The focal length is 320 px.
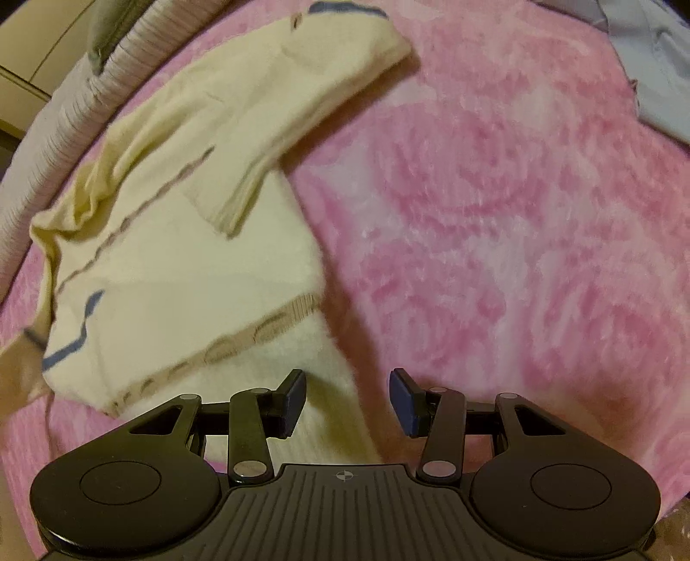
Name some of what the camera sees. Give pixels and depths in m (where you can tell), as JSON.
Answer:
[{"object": "light blue garment", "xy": [656, 65]}, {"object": "ribbed grey cover", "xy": [56, 117]}, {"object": "pink rose-pattern blanket", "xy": [496, 194], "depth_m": 0.181}, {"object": "cream sweater", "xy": [186, 242], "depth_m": 0.250}]

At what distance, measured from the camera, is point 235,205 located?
231 mm

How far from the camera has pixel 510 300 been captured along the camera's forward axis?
17.1 centimetres

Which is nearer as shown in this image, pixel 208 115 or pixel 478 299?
pixel 478 299

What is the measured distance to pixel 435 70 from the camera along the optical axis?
0.22m

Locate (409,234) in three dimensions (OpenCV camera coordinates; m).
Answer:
(0.040, -0.041, 0.199)

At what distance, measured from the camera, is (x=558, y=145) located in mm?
165

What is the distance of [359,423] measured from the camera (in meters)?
0.17

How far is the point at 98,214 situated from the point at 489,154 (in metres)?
0.46

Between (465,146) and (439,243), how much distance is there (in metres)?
0.07

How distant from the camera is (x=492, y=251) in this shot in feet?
0.59

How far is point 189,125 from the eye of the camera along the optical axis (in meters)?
0.29

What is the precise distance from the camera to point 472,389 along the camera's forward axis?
17.0cm

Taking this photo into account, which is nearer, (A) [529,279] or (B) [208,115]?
(A) [529,279]

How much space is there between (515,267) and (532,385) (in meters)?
0.07

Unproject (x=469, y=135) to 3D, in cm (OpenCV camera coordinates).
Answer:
(8.5, -11.4, 19.3)

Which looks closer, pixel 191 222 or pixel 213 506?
pixel 213 506

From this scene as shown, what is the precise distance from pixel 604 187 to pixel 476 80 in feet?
0.44
